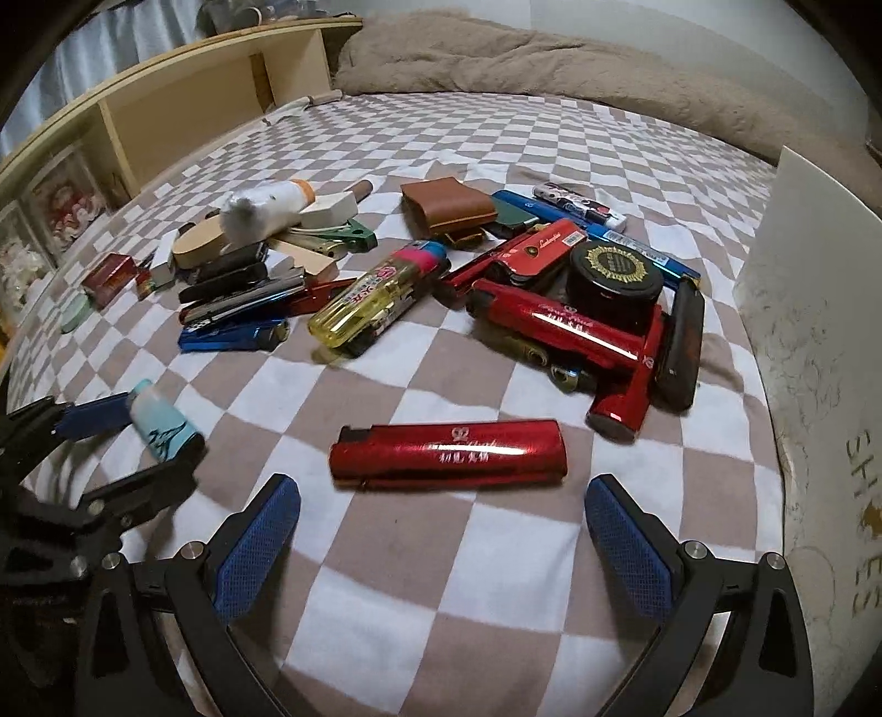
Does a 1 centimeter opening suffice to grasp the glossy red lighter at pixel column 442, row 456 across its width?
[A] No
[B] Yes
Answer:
A
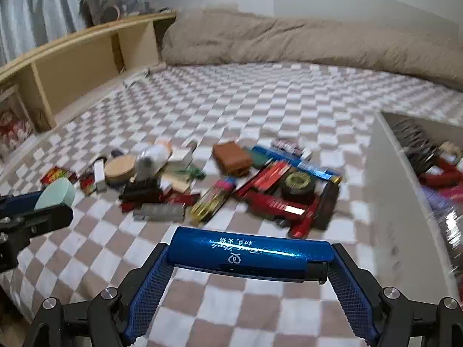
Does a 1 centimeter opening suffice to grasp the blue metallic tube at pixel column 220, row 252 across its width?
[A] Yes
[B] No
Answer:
B
